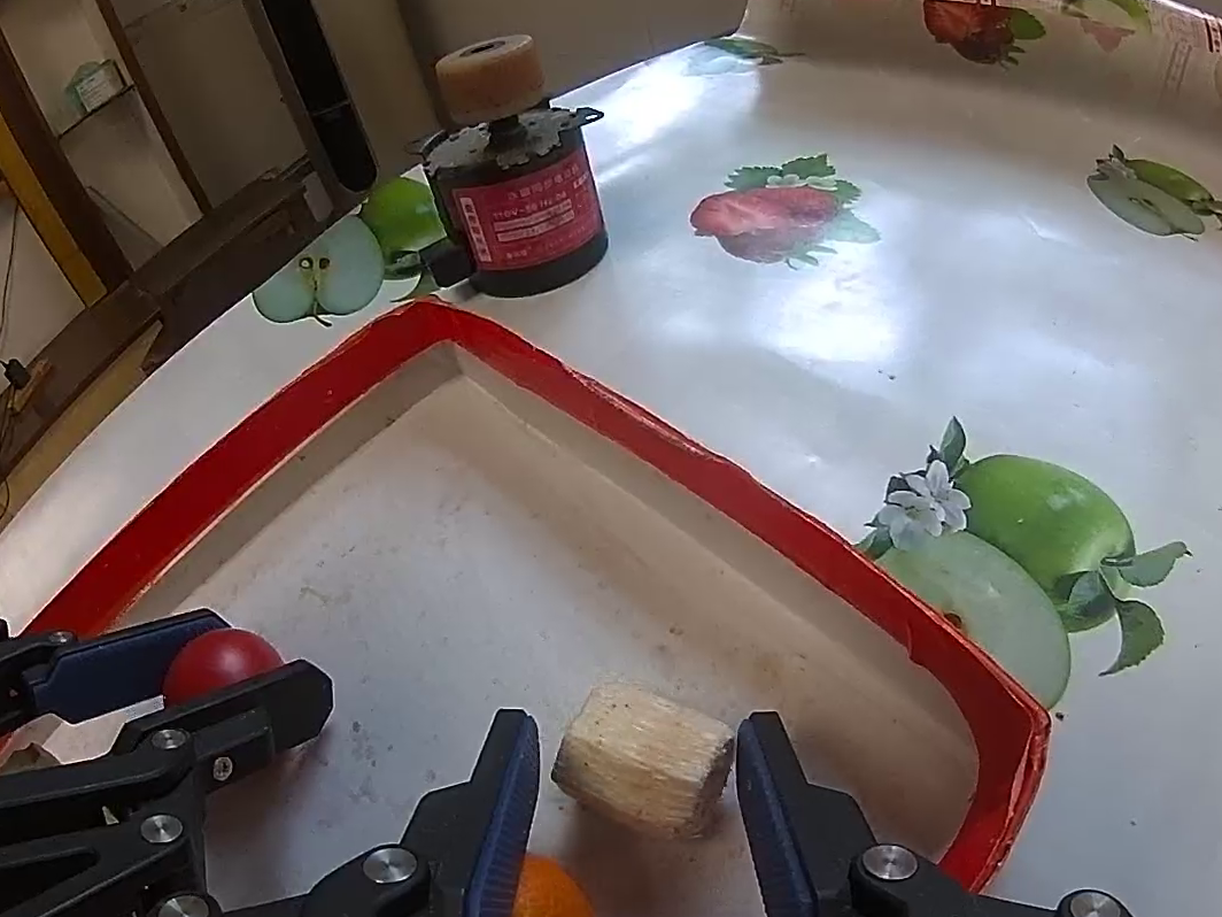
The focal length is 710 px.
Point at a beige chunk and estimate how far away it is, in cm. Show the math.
Pixel: (642, 761)
Endpoints: (568, 727), (720, 794)
Size in the image = √((720 - 568)² + (794 - 727)²) = 166 px
Actual size ≈ 2.8 cm
Distance = focal length · actual size / size in the image = 710 · 2.8 / 166 = 12.0 cm
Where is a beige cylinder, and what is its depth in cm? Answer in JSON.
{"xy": [495, 76], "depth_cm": 18.1}
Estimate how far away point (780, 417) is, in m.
0.188
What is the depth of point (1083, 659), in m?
0.133
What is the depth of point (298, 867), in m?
0.136
